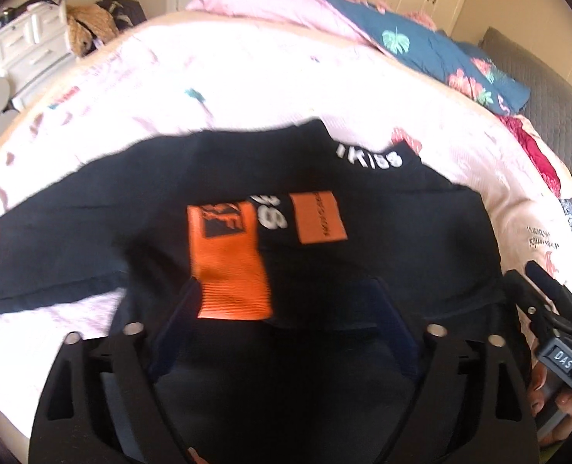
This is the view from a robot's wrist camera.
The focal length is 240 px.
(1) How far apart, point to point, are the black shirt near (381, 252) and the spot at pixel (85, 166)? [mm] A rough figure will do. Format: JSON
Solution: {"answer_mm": 290}
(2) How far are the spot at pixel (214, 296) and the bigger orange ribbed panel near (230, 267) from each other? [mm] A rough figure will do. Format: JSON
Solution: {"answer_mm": 24}
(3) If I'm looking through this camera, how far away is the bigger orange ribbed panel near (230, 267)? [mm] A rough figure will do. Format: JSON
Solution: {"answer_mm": 152}
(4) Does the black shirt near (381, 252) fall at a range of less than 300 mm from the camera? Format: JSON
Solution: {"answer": true}
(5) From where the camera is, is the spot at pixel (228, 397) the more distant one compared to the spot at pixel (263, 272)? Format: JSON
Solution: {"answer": false}
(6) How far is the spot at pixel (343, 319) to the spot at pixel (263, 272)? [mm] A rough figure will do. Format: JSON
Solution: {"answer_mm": 65}
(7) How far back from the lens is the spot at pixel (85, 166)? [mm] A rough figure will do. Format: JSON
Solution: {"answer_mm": 166}
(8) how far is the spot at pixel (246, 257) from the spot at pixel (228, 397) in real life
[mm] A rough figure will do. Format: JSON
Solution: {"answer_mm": 94}
